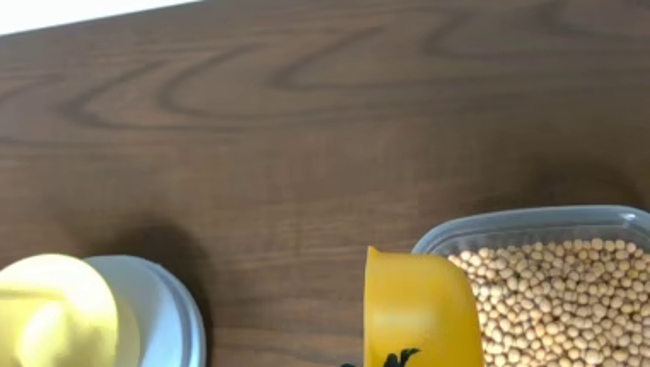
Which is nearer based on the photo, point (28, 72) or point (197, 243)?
point (197, 243)

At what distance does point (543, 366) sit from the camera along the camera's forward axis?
293 mm

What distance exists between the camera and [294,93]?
480 millimetres

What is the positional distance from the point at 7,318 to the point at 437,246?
29.1cm

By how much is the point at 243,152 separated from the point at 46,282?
0.17 m

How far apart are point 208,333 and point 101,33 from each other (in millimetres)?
327

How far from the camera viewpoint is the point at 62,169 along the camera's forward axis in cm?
50.2

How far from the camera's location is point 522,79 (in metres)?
0.44

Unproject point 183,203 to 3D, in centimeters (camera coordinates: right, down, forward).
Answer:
(-11.4, 1.7, 45.8)

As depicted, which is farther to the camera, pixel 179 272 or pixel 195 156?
pixel 195 156

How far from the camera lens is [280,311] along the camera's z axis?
0.40 m

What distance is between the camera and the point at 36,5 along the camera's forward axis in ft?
1.82

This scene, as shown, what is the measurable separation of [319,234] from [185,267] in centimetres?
10.9

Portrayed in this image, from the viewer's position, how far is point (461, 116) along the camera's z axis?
435 mm

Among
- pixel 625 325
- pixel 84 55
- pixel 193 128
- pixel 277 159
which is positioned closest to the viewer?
pixel 625 325

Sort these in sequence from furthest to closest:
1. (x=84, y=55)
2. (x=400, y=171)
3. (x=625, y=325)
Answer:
(x=84, y=55) > (x=400, y=171) > (x=625, y=325)

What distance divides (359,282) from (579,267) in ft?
0.49

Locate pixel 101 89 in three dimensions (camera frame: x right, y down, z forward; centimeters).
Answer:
(-20.6, -8.6, 53.1)

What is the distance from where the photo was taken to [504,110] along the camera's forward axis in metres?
0.43

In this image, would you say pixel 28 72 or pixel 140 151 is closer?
pixel 140 151

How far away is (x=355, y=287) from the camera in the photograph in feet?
1.29

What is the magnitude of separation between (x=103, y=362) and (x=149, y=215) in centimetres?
12.9

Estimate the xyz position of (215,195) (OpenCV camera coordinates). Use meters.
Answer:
(-0.087, 0.010, 0.454)
